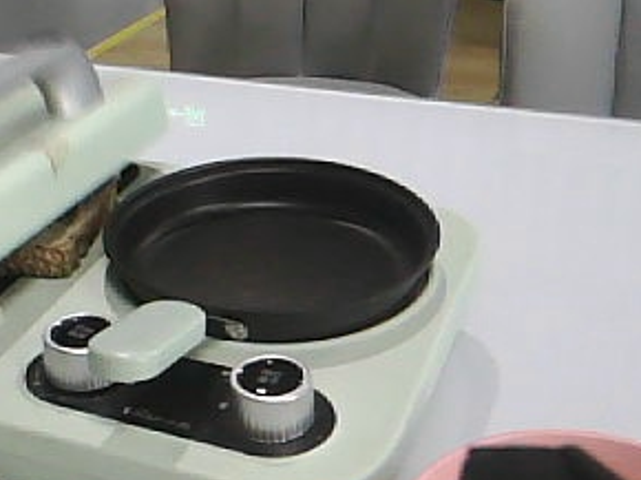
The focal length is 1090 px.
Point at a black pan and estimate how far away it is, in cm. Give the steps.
Pixel: (288, 248)
Edges: (107, 249), (436, 249)
Apparent size = 436 - 107 = 329 px
Physical size ≈ 15.7 cm
Distance = focal length · physical size / apparent size = 1090 · 15.7 / 329 = 52.0 cm
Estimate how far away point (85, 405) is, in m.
0.437
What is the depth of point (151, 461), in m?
0.409
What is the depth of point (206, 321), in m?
0.476
